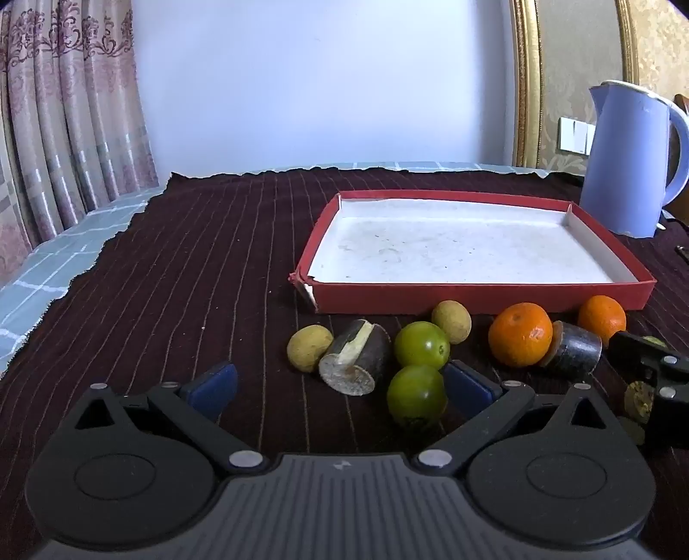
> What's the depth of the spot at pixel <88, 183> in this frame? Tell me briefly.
The spot at pixel <88, 183> is at a depth of 72.2 centimeters.
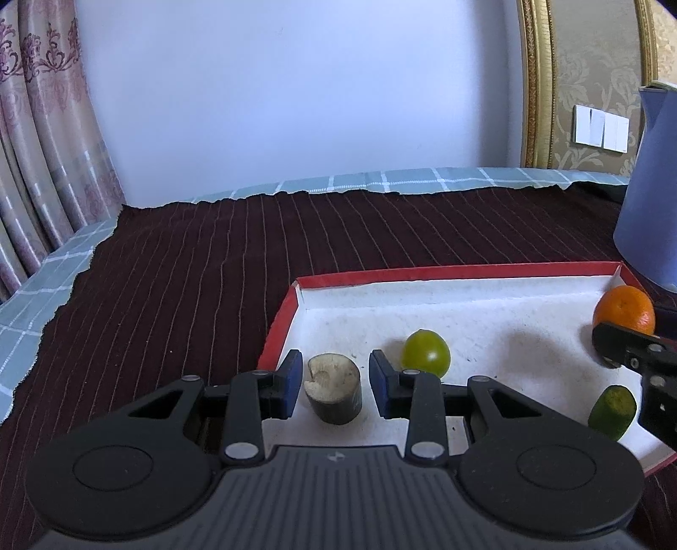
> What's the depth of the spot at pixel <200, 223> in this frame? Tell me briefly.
The spot at pixel <200, 223> is at a depth of 44.8 centimeters.
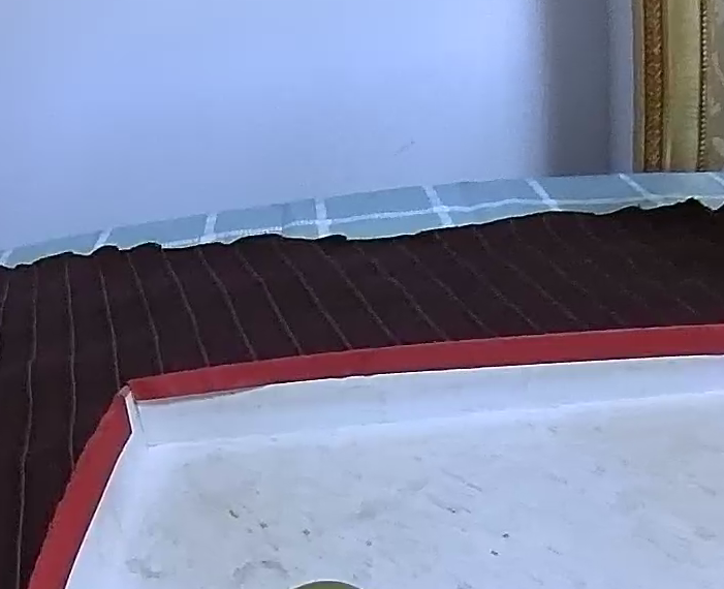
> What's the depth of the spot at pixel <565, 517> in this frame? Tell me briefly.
The spot at pixel <565, 517> is at a depth of 27.0 centimeters.
